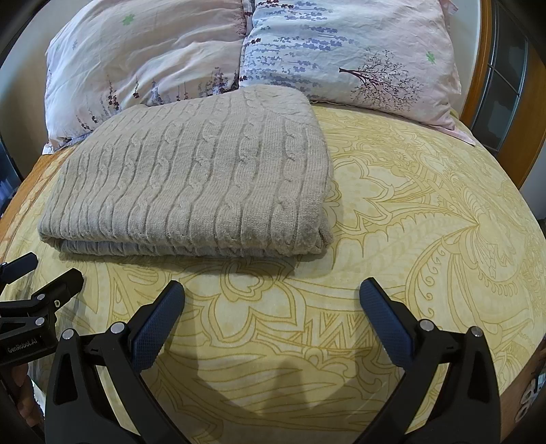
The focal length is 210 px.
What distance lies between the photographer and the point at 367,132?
0.232 m

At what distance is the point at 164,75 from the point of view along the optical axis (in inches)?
9.63

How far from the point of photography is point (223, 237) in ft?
0.327

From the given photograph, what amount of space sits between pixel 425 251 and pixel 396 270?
0.034 metres

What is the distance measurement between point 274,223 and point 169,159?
0.085 metres

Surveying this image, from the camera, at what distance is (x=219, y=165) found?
0.388 feet

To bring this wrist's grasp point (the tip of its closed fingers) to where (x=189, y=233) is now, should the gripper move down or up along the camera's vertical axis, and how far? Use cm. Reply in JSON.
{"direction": "up", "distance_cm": 3.1}

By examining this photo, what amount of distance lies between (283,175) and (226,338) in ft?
0.295

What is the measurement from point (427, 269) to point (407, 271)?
18 mm

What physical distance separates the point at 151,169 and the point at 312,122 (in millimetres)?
114

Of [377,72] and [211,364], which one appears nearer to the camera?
[211,364]

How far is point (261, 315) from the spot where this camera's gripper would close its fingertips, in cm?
3.1

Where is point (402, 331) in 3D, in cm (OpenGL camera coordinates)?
(5.0, -4.2, -6.2)

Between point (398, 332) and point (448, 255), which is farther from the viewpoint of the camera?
point (448, 255)

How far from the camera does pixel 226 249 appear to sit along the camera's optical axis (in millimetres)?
112

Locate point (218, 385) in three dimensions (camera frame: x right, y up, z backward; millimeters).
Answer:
(-26, -79, -77)

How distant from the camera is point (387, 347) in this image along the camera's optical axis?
0.068 m

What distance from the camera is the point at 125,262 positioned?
0.120 m

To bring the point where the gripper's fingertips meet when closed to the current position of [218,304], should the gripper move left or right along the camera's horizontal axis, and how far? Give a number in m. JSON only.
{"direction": "left", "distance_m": 0.030}

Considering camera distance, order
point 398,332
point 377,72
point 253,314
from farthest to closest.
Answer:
point 377,72, point 253,314, point 398,332

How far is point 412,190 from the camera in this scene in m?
0.165

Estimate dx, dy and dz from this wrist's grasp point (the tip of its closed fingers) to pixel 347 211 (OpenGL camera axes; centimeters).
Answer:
(5.4, 4.4, -1.8)

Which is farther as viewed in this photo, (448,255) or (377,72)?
(377,72)

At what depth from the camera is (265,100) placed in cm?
16.8

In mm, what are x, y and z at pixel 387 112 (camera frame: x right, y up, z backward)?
(190, 182, -276)

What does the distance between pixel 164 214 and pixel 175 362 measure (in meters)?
0.080

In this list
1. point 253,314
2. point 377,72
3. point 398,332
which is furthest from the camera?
point 377,72
